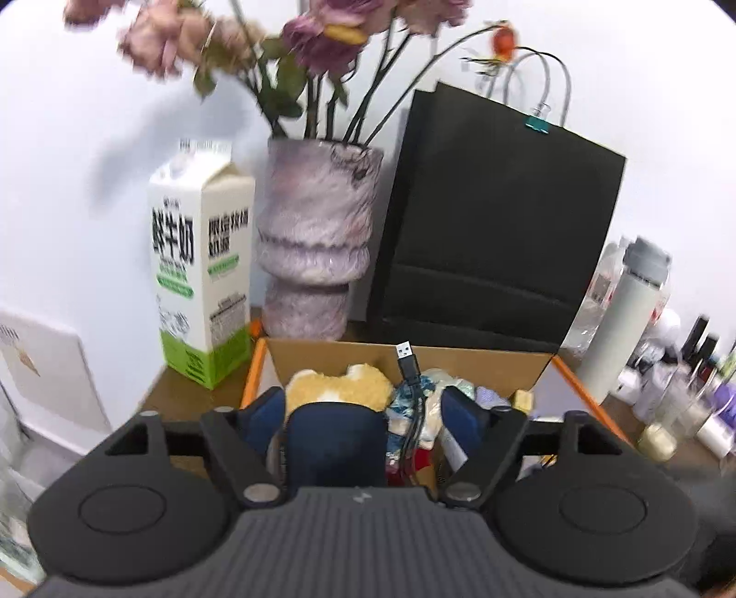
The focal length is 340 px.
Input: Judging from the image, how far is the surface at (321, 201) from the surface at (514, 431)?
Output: 27.3 centimeters
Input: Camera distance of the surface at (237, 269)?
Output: 29.8 centimeters
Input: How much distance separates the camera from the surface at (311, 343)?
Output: 30.0 centimeters
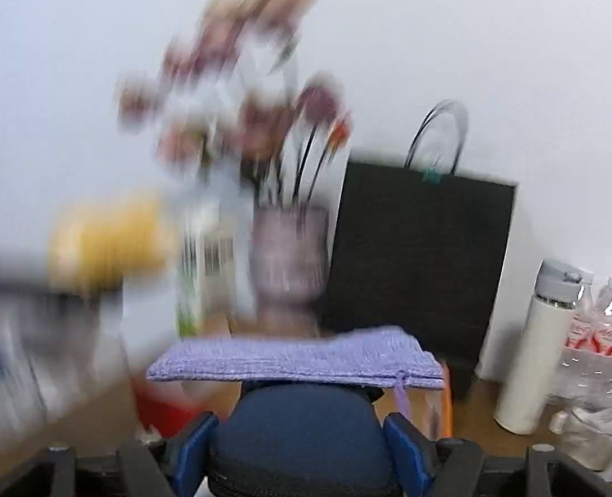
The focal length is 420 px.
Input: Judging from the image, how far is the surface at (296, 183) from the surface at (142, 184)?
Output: 46.7 centimeters
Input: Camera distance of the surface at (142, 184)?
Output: 89.5 centimeters
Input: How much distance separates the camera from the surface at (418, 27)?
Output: 61.0 centimeters
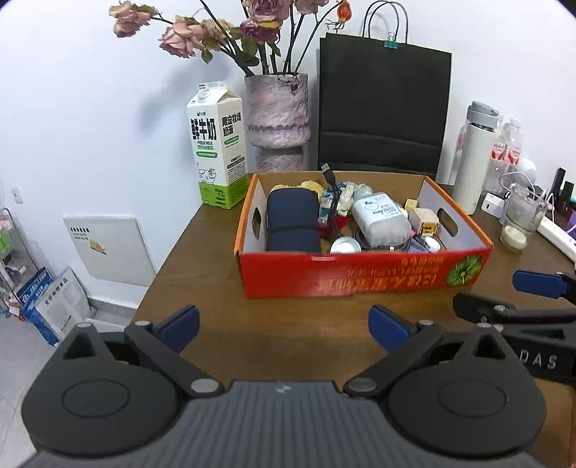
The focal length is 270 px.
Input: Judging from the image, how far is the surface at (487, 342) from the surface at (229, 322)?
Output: 26.0 centimeters
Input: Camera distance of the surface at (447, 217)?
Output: 37.8 centimeters
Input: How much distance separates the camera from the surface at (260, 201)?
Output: 42.8 centimeters
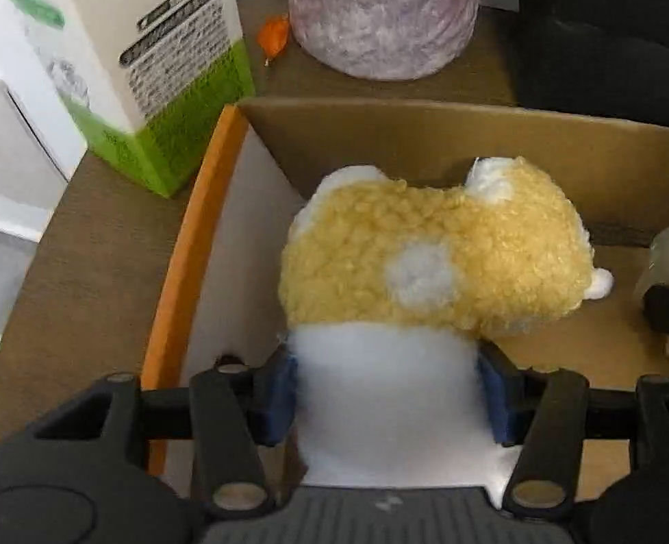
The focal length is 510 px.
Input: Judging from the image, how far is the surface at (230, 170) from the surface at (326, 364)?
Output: 7.1 centimeters
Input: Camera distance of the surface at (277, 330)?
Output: 18.4 centimeters
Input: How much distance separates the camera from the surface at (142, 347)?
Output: 20.2 centimeters
